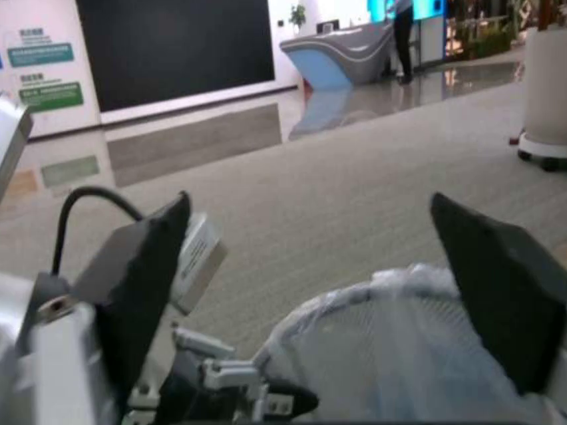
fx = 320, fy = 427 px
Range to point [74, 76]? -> 169.0in or so.
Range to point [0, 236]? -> 71.3in or so.
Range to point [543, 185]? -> 54.3in or so.
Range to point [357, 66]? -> 174.9in or so.
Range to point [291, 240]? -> 52.2in or so.
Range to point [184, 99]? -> 185.8in or so.
